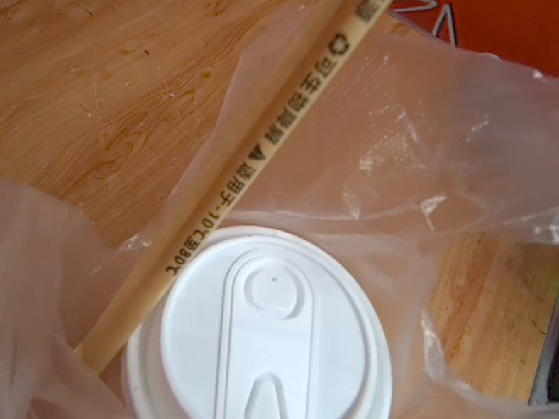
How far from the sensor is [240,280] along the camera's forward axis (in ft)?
0.47

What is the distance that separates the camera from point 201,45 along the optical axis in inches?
19.35

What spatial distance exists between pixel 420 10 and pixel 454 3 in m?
0.05

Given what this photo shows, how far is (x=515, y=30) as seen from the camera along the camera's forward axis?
0.66 metres

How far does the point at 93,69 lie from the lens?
43.0 cm

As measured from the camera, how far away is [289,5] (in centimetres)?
57.3

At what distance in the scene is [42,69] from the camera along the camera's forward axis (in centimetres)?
41.1

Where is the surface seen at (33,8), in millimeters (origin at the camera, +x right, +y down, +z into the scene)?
(-249, -191, 448)

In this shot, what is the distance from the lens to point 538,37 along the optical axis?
0.65 metres

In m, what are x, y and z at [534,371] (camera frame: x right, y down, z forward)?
(0.194, 0.117, 0.404)

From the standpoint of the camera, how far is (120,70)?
439mm

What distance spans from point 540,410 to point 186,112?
0.36m

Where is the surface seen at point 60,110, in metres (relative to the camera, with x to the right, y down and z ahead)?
(-0.192, -0.081, 0.394)

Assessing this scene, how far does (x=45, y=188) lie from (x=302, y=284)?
273mm

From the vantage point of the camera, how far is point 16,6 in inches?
17.41
